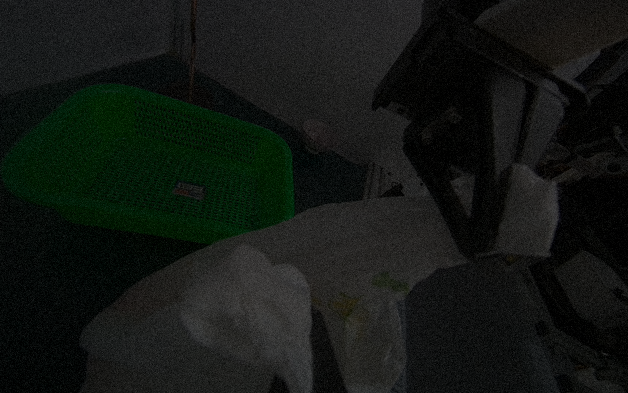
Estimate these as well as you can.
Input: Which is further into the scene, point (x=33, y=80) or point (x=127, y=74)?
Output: Point (x=127, y=74)
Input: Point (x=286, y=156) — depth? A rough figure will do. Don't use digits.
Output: Fifty centimetres
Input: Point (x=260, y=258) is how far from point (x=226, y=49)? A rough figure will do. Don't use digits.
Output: Eighty centimetres
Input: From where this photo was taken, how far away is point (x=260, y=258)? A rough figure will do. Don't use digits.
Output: Eight centimetres
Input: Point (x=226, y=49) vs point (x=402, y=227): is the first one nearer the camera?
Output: No
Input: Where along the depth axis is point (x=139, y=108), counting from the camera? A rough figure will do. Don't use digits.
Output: Forty-five centimetres
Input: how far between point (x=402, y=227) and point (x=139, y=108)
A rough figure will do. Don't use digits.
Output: Fifty-two centimetres
